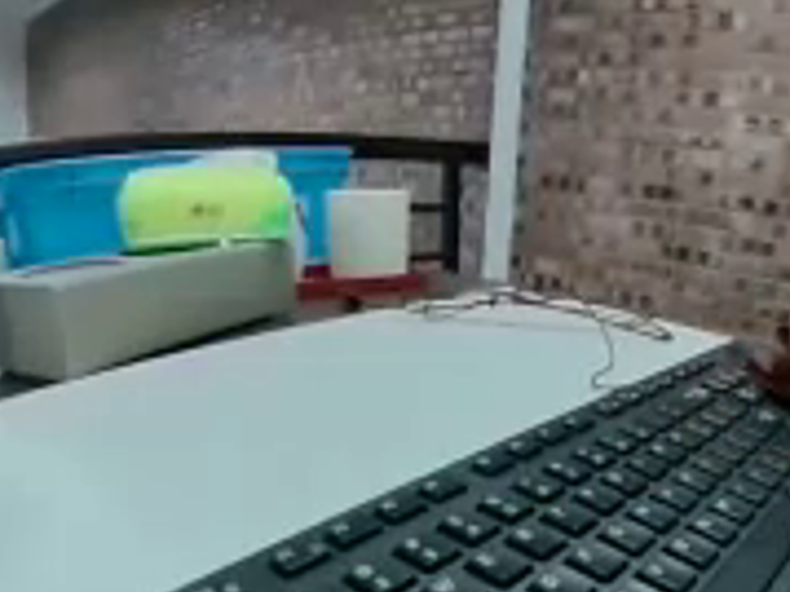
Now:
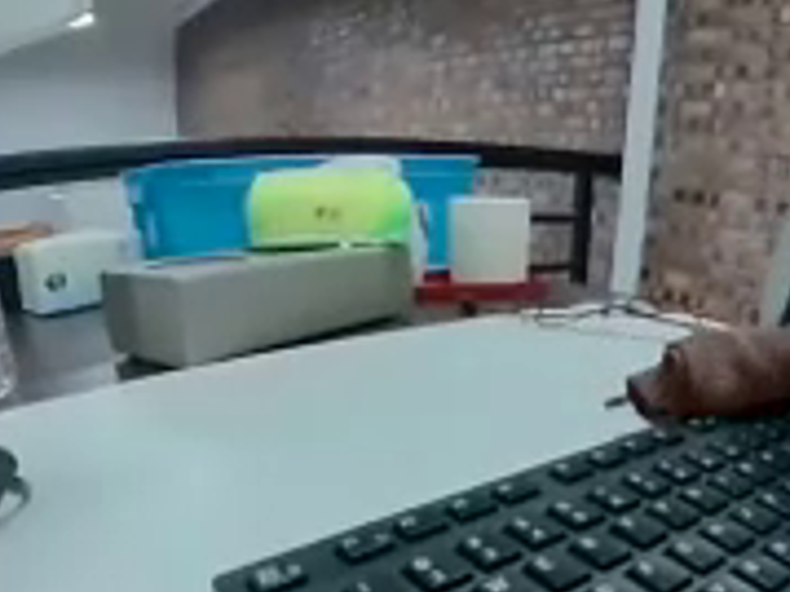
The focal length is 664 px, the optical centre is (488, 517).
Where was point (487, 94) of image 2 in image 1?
[350, 85]
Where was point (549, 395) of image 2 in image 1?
[450, 388]
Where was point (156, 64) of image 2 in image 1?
[7, 62]
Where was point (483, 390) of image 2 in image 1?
[382, 387]
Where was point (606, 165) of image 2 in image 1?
[474, 153]
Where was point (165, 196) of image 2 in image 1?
[29, 200]
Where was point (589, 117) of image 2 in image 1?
[454, 105]
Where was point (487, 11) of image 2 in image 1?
[350, 1]
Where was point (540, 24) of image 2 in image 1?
[403, 13]
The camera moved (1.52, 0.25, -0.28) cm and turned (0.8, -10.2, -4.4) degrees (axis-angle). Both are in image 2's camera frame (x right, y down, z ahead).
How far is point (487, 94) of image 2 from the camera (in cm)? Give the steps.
Same point in image 1: (350, 85)
Lens distortion: too large to triangulate
Depth ≈ 267.2 cm
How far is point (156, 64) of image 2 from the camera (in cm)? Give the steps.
Same point in image 1: (7, 62)
Lens distortion: too large to triangulate
Depth ≈ 440.4 cm
